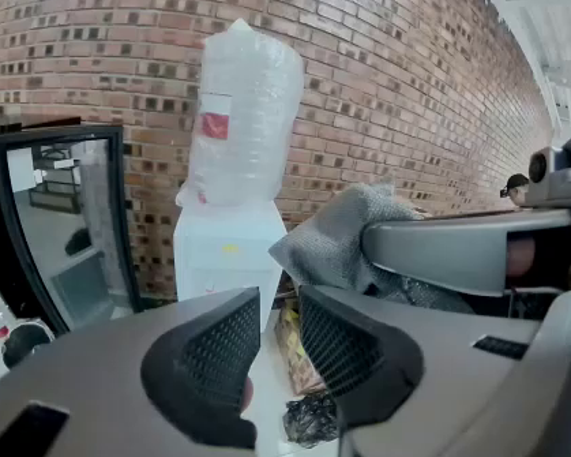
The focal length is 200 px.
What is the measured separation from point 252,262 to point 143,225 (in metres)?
0.572

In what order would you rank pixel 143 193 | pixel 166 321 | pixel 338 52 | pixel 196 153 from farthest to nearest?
pixel 143 193 → pixel 338 52 → pixel 196 153 → pixel 166 321

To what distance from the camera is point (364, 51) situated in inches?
22.79

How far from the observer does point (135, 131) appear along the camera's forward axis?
551 mm

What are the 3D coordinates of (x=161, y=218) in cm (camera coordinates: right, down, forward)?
(-50.4, -2.1, 77.2)

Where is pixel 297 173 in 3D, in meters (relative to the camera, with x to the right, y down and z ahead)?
(0.051, -0.220, 0.811)

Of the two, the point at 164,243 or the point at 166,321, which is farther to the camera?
the point at 164,243

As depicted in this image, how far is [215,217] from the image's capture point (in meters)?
0.499

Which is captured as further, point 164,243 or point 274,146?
point 164,243

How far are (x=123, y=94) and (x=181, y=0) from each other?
364mm

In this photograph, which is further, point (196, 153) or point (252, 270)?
point (252, 270)

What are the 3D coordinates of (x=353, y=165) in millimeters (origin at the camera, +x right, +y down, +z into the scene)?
(308, -272, 861)

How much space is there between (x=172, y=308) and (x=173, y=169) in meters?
0.726

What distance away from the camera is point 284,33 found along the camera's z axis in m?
0.489

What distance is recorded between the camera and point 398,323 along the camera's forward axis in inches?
2.85

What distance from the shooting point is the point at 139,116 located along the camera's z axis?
1.730 ft

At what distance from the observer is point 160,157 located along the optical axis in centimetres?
63.0

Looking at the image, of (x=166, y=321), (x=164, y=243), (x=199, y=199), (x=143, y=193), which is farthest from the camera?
(x=164, y=243)

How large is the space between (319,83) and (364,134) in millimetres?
301

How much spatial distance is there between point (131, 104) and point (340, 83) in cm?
75.8

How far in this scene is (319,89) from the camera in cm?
63.2

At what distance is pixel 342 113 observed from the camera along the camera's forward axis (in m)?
0.710

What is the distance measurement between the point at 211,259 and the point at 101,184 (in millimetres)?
436
